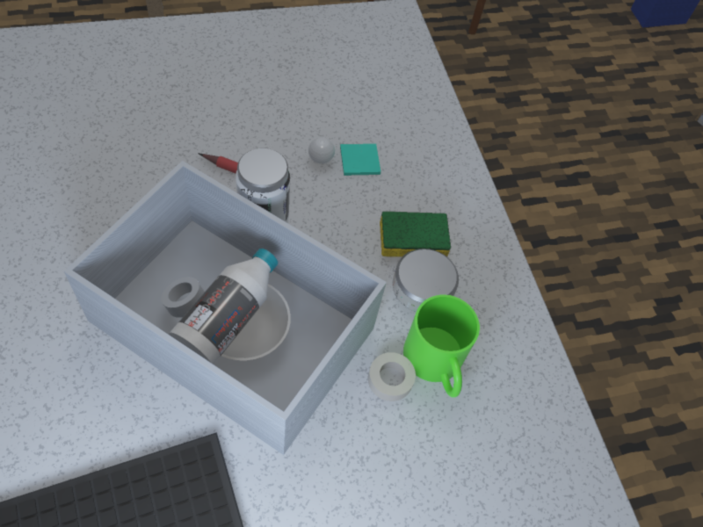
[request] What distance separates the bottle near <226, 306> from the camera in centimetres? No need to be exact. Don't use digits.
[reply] Seventy-nine centimetres
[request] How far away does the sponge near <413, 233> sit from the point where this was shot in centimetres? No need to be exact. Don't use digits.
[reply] Ninety-six centimetres
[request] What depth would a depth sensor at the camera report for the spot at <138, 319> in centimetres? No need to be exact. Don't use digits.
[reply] Seventy-five centimetres
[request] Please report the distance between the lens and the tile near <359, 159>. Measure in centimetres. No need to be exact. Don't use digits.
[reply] One hundred five centimetres
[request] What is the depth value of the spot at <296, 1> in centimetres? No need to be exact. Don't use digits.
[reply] Two hundred fifty-one centimetres
